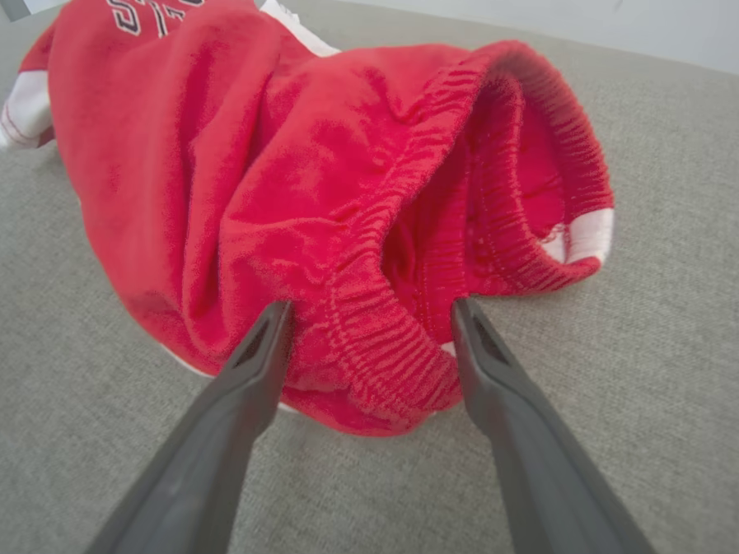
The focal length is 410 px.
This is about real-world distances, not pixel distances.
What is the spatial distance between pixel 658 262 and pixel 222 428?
0.521 feet

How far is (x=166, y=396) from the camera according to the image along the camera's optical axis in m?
0.137

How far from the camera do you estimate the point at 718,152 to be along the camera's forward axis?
18.8cm

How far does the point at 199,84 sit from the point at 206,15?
2.9 centimetres

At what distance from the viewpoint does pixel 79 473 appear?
0.413 feet

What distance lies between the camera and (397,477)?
110 millimetres

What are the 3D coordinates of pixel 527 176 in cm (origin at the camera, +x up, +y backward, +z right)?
(3.5, -14.1, 5.6)

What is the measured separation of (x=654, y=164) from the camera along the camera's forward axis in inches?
7.20

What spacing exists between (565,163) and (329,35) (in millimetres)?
241

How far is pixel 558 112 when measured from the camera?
126 mm

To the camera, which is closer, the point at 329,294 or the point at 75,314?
the point at 329,294

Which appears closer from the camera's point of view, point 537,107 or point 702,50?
point 537,107

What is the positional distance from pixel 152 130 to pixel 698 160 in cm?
23.3

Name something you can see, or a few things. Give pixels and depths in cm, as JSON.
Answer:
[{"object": "elastic waistband", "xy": [378, 345], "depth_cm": 10.3}]

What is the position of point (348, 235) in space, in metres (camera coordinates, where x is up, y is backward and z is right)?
(0.011, -0.109, -0.006)

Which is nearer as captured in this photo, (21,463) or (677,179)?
(21,463)

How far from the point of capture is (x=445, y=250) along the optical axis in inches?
5.24

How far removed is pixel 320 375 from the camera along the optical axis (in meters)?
0.108
